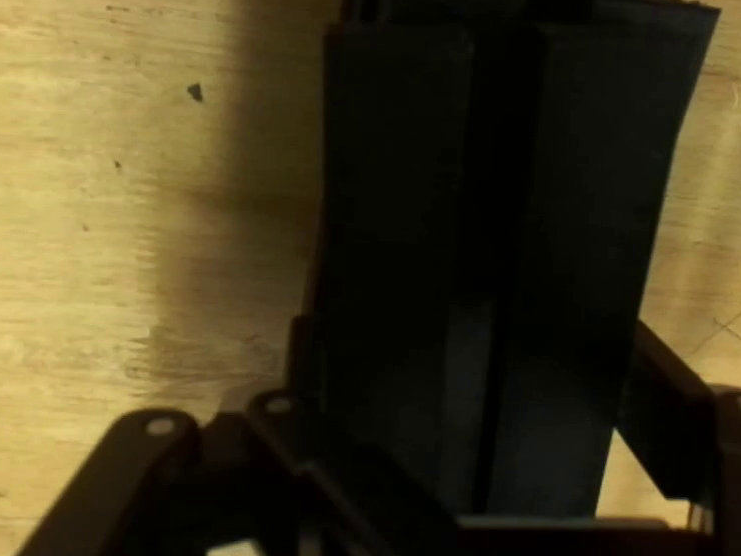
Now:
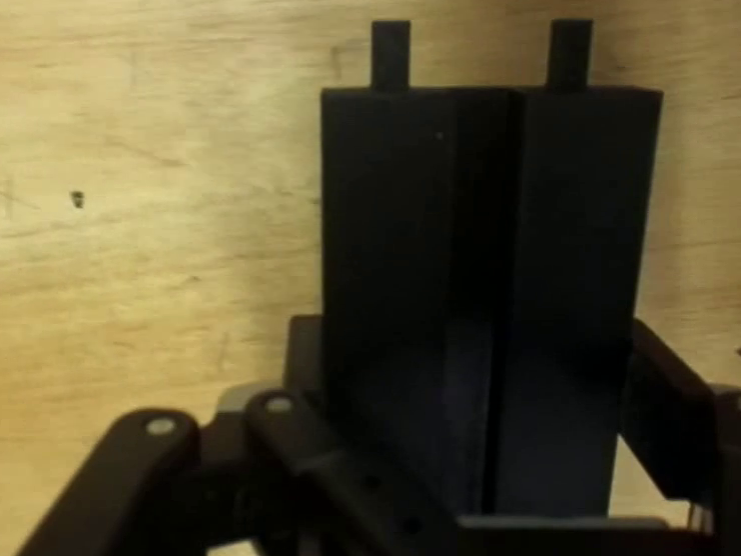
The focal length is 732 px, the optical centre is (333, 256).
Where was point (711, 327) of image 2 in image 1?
[149, 41]
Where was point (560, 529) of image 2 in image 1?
on the gripper
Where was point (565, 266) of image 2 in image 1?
moved
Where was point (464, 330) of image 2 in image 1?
moved
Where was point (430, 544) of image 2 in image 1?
on the gripper
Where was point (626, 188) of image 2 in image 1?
moved
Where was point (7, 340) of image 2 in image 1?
out of view
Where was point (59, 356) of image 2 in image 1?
out of view
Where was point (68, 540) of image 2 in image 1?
on the gripper
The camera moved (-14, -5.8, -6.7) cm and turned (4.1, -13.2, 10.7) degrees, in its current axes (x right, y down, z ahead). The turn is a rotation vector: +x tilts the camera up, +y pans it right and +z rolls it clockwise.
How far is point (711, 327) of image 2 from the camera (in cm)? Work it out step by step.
Same point in image 1: (149, 41)
Lens distortion: small
Corrected for the turn = (149, 41) rotated by (-4.1, 13.2, -10.7) degrees = (292, 124)
Disparity in x = 292 - 711 = -419 px
Pixels from centre = 292 - 333 = -41 px
Depth = (focal length × move right - pixels from centre × move ahead) / disparity = (732 × (-14) - (-41) × (-6.7)) / (-419) = (-10248 - 274.7) / (-419) = -10522.7 / (-419) = 25.1 cm
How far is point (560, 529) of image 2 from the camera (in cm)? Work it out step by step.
Same point in image 1: it moves with the camera, so can't triangulate
Depth ≈ 9.4 cm
